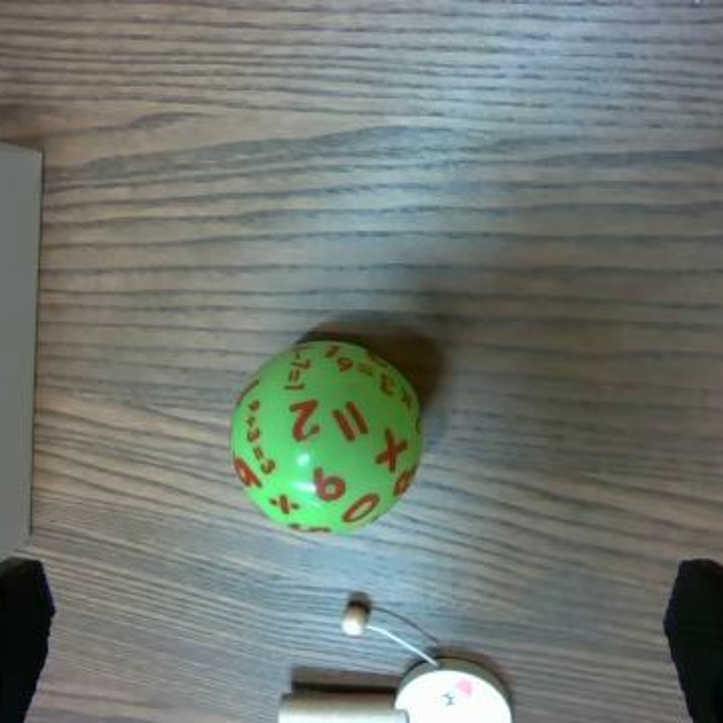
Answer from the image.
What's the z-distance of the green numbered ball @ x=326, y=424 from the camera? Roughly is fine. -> 0.20 m.
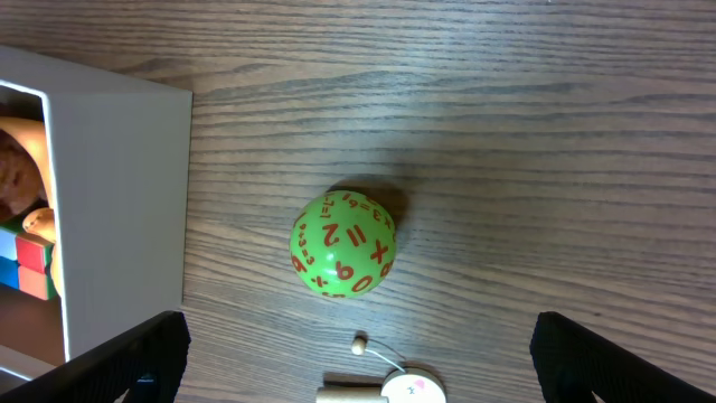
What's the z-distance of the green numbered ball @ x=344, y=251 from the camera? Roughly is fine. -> 0.19 m.
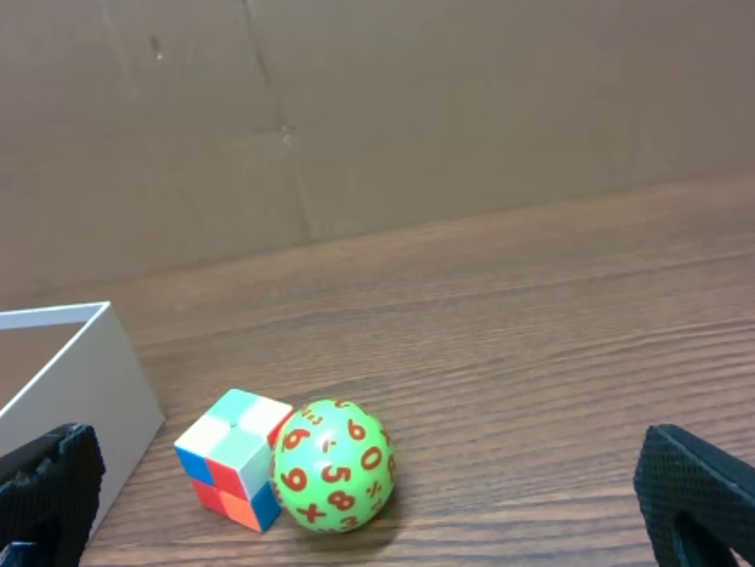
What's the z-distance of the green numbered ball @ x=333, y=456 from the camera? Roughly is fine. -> 0.27 m.
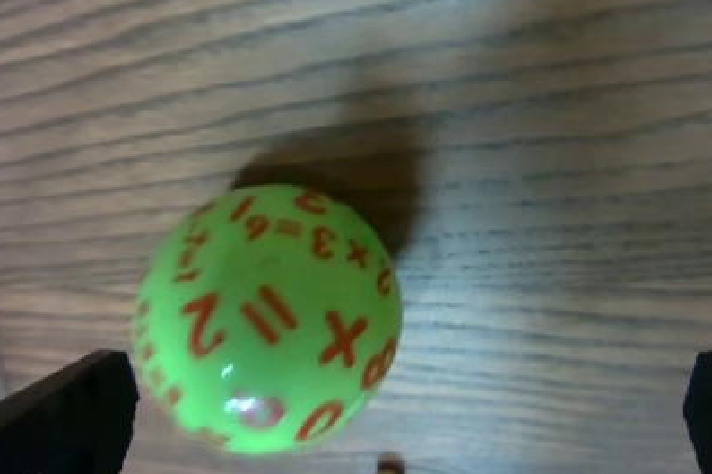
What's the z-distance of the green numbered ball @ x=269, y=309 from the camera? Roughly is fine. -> 0.12 m.
